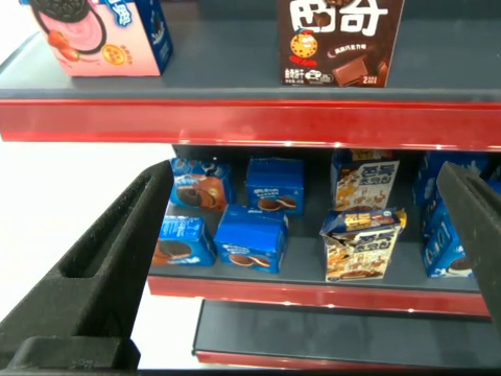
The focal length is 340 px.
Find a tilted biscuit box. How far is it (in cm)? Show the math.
Position in the image: (363, 245)
Edge pixels: (324, 246), (395, 243)
Apparent size = √((395 − 324)² + (246 − 243)²) = 71 px
Physical size ≈ 10.8 cm
Distance = focal length × physical size / apparent size = 340 × 10.8 / 71 = 51.7 cm
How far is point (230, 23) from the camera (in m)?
0.34
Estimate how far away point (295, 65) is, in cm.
23.8
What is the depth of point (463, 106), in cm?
22.9
